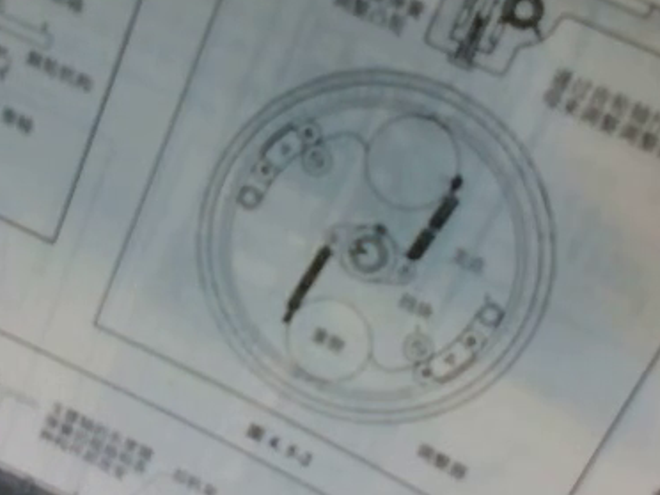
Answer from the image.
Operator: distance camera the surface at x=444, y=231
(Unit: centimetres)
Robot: 15.3 centimetres
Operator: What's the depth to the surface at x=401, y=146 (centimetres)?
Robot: 15.1 centimetres
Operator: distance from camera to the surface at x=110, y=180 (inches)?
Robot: 6.1 inches
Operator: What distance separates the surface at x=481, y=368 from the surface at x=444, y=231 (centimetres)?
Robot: 2.1 centimetres
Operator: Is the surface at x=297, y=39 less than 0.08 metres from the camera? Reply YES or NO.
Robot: NO
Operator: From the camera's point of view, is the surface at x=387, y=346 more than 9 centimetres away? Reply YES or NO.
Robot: YES
